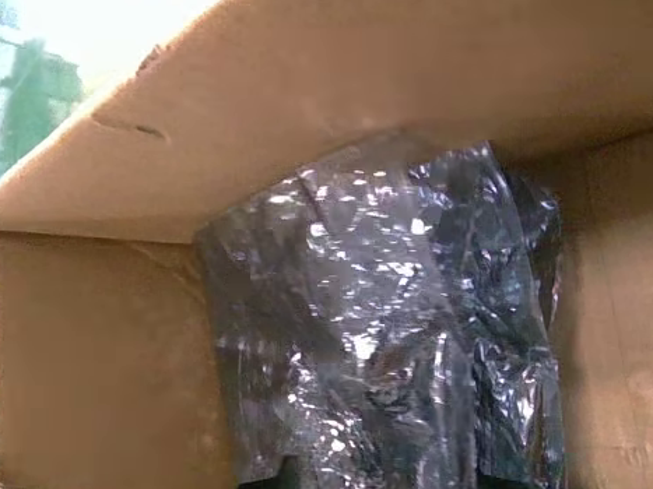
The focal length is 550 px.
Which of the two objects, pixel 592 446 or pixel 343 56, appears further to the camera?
pixel 592 446

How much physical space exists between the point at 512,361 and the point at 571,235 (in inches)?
2.29

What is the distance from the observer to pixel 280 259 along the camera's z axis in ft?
0.74

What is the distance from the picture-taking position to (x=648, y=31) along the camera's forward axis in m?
0.13

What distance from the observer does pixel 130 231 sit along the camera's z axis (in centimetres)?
24.8

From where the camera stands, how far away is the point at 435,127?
17.6 centimetres

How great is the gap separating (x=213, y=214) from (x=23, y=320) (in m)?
0.09

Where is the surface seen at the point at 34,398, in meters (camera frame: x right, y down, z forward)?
(-0.114, 0.060, 0.216)

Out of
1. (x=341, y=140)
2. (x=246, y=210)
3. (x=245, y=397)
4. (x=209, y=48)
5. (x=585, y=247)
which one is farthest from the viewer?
(x=245, y=397)

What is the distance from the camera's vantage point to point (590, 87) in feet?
0.52

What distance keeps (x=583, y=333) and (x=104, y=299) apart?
201 mm

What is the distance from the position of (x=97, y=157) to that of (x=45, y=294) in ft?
0.28

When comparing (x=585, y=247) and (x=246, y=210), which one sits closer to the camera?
(x=585, y=247)

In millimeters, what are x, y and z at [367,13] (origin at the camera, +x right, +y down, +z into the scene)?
(9, -49, 118)

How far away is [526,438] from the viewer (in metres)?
0.19

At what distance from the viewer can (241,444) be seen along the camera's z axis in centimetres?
26.2

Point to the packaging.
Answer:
(376,302)

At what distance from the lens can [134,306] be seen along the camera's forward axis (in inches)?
10.06
